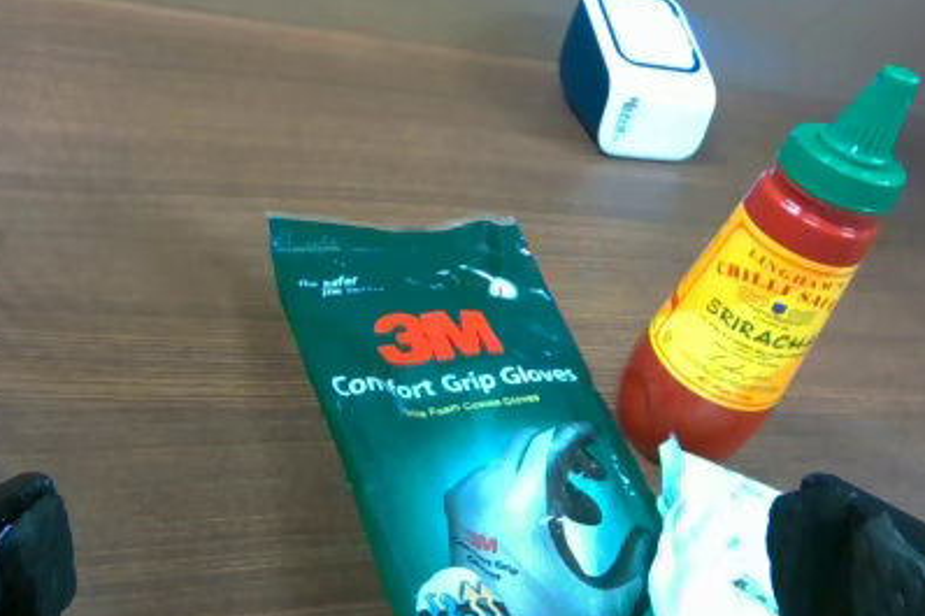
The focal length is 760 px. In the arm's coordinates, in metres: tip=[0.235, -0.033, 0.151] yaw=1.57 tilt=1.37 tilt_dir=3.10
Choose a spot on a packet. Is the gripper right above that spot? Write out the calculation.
Packet: at (493, 477)
Where the gripper would land: below the picture
Error right in the picture ≈ 0.059 m
Error up in the picture ≈ 0.115 m
Picture right, in the arm's axes = (cos(yaw), sin(yaw)) = (cos(1.57), sin(1.57)) = (0.001, 1.000)
Picture up, in the arm's axes = (-sin(yaw), cos(yaw)) = (-1.000, 0.001)
Move = error right * picture right + error up * picture up = 0.059 * (0.001, 1.000) + 0.115 * (-1.000, 0.001) = (-0.115, 0.059) m
Target = tip + move = (0.235, -0.033) + (-0.115, 0.059) = (0.120, 0.026) m
Length of the move = sqrt((-0.115)^2 + 0.059^2) = 0.129 m
Lined up (within 0.02 m)? 0.129 >= 0.02, so no
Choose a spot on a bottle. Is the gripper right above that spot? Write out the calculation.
Bottle: at (721, 349)
Where the gripper would land: below the picture
Error right in the picture ≈ 0.144 m
Error up in the picture ≈ 0.158 m
Picture right, in the arm's axes = (cos(yaw), sin(yaw)) = (cos(1.57), sin(1.57)) = (0.001, 1.000)
Picture up, in the arm's axes = (-sin(yaw), cos(yaw)) = (-1.000, 0.001)
Move = error right * picture right + error up * picture up = 0.144 * (0.001, 1.000) + 0.158 * (-1.000, 0.001) = (-0.158, 0.144) m
Target = tip + move = (0.235, -0.033) + (-0.158, 0.144) = (0.077, 0.111) m
Length of the move = sqrt((-0.158)^2 + 0.144^2) = 0.214 m
Lined up (within 0.02 m)? 0.214 >= 0.02, so no
